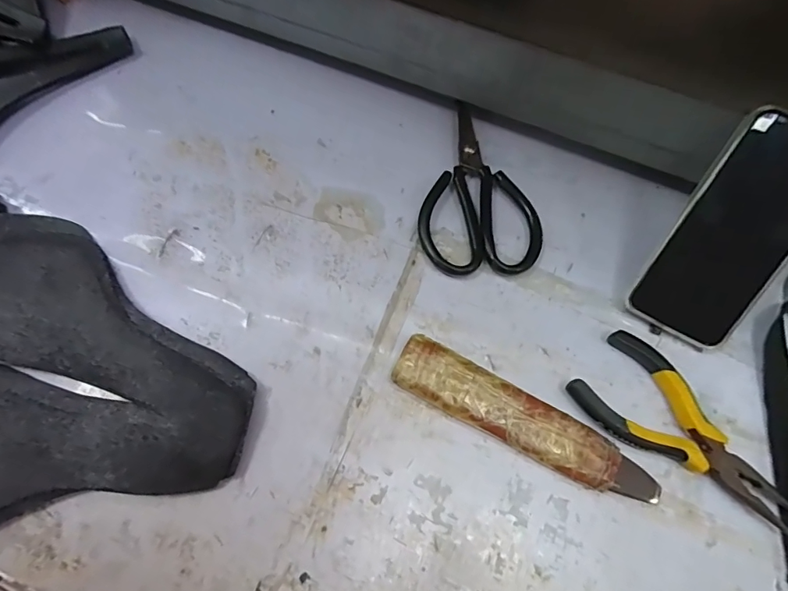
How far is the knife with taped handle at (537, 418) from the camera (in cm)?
30.9
